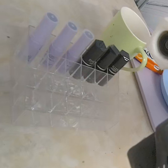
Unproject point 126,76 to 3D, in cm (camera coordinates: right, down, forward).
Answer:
(9.9, -1.8, 51.6)

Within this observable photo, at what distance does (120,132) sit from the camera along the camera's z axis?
410 millimetres

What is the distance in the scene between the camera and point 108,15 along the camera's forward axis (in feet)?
2.04

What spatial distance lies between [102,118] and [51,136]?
103mm

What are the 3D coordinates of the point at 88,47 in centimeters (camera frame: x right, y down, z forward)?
(1.0, -4.9, 33.8)

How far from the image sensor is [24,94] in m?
0.34

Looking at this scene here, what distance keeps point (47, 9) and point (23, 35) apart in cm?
9.7

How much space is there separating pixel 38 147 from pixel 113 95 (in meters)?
0.19

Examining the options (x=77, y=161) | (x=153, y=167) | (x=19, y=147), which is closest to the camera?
(x=153, y=167)

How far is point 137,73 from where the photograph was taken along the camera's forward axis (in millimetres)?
530

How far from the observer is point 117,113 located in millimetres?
430

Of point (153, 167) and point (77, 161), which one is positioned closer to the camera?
point (153, 167)

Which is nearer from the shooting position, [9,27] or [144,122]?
[9,27]

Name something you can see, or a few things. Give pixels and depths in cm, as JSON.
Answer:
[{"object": "organizer", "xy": [67, 110], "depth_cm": 36.9}]

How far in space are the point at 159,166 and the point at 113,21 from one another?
1.267 ft

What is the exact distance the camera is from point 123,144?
39.4 cm

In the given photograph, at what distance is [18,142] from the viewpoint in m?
0.31

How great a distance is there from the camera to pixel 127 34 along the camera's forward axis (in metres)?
0.42
